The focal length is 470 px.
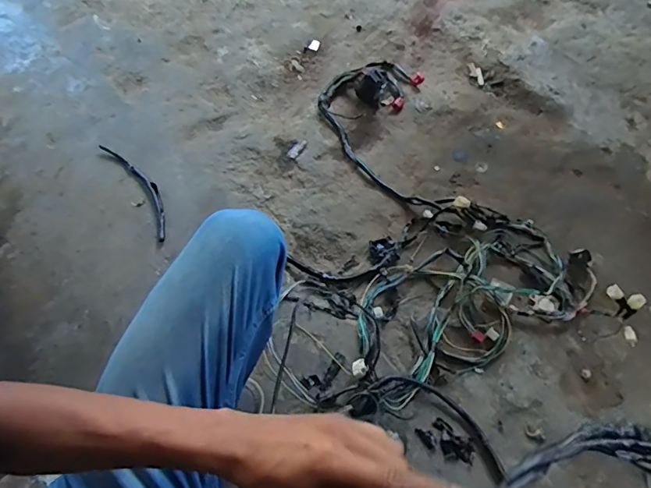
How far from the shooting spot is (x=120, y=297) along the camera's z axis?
0.867 meters

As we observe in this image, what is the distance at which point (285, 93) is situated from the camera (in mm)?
1132

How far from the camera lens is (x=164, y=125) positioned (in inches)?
41.27

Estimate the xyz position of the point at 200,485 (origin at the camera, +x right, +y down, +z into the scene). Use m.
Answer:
(-0.139, 0.269, 0.528)

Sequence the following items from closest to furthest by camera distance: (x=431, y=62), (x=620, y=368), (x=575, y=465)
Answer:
(x=575, y=465) → (x=620, y=368) → (x=431, y=62)

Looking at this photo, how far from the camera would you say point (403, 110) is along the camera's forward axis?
3.576ft

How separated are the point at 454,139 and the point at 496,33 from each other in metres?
0.354

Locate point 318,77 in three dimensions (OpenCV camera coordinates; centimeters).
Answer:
(-1.6, -40.2, 114.4)

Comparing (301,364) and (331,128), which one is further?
(331,128)

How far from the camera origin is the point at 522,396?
80.9cm

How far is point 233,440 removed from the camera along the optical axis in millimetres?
373

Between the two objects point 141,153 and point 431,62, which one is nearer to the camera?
point 141,153

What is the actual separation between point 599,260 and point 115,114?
1.068m

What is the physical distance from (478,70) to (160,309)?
0.976m

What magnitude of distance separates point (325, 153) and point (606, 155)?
0.611m

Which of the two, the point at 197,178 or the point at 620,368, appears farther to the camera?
the point at 197,178

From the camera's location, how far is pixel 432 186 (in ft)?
3.291

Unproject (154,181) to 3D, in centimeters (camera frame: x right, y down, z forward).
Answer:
(-35.1, -12.9, 97.4)

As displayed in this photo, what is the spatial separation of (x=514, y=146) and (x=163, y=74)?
2.714ft

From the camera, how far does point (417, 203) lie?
38.71 inches

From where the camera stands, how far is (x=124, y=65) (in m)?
1.127

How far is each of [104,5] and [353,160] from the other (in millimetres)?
785

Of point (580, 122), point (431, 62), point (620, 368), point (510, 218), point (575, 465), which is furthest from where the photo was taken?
point (431, 62)
